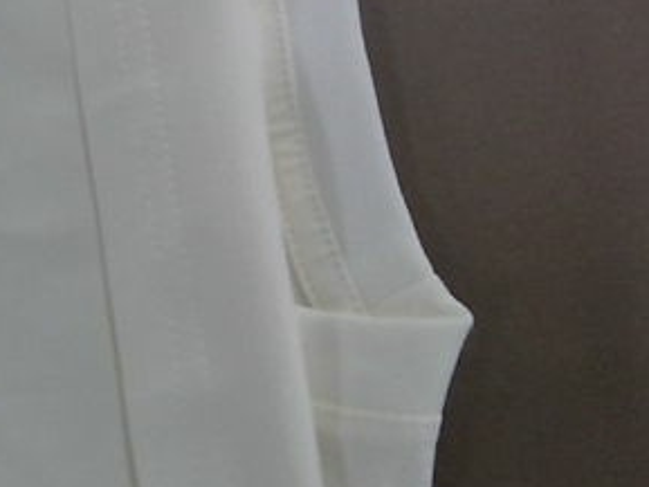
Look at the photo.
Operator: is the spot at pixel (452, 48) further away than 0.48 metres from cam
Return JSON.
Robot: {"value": false}
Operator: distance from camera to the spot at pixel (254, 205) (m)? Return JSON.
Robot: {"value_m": 0.231}
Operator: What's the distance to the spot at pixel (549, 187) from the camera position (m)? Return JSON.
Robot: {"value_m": 0.236}
